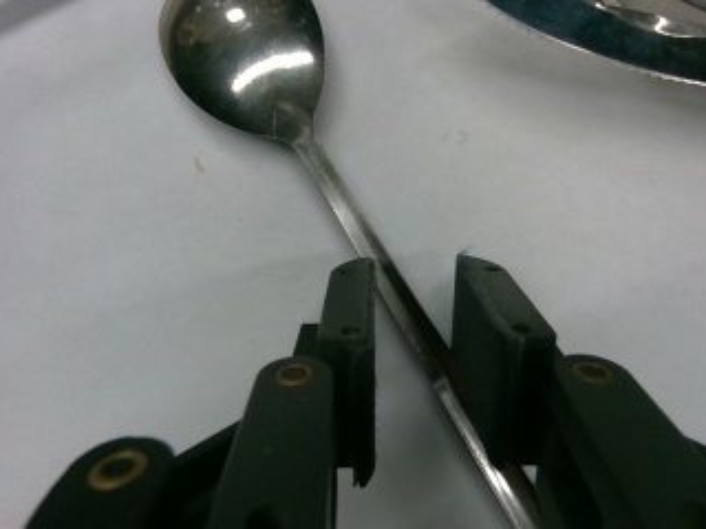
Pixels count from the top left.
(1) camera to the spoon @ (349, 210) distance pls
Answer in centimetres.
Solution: About 11.1 cm
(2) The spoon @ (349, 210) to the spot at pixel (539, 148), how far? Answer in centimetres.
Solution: About 4.8 cm
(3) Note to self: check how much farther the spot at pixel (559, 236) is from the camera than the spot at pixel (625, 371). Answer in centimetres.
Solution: About 4.3 cm
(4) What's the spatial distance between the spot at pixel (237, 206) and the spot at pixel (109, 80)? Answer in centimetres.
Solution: About 4.5 cm
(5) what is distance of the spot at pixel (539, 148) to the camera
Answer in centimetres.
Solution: About 11.2 cm
